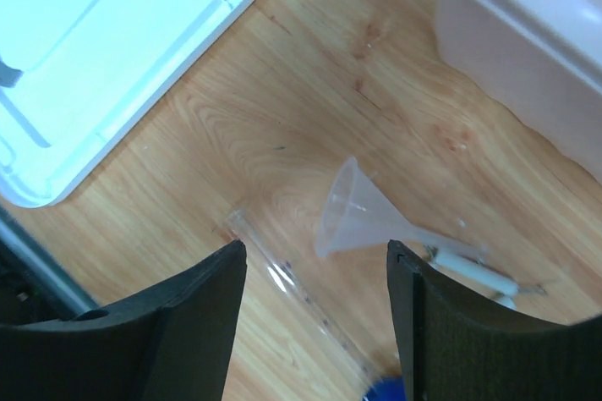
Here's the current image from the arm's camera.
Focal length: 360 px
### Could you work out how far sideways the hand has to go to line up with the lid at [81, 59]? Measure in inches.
7.1 in to the left

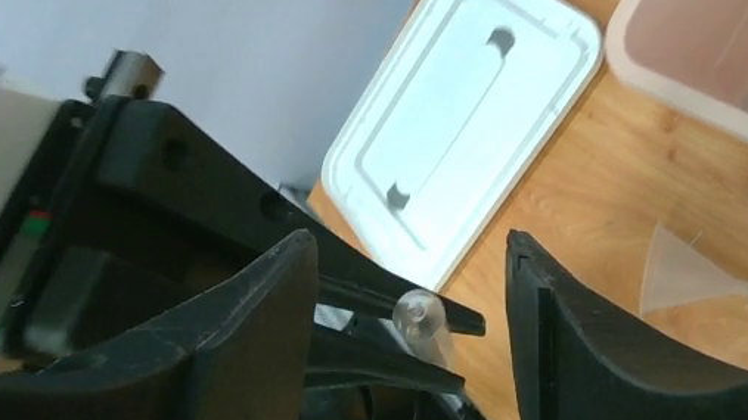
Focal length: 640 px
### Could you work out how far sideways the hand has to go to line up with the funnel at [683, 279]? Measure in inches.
6.5 in to the right

